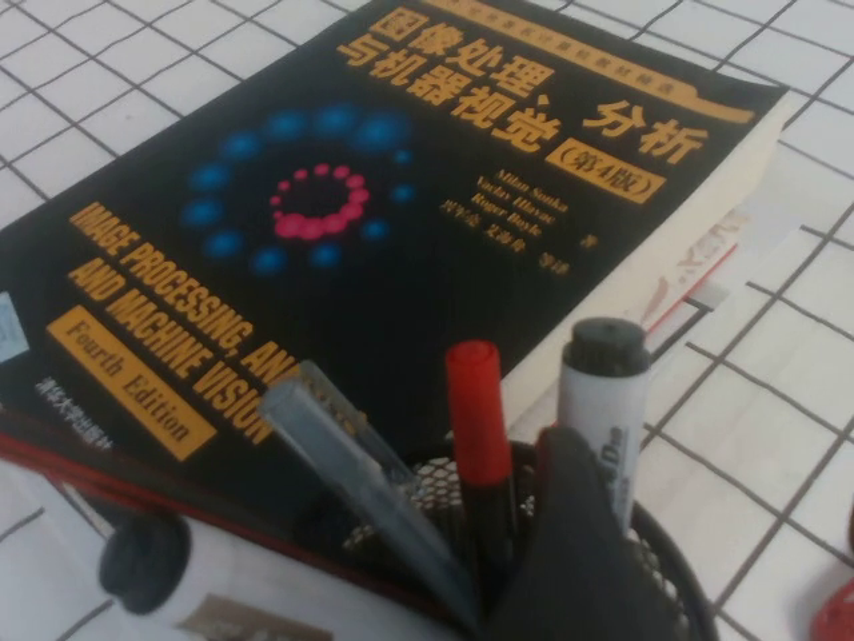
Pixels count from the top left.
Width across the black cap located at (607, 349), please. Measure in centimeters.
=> About 1.3 centimeters
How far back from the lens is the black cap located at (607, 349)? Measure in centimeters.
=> About 13.9 centimeters
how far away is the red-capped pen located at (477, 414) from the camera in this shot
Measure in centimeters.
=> About 13.7 centimeters
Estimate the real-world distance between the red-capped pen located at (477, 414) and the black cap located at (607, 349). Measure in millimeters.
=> About 25 millimeters
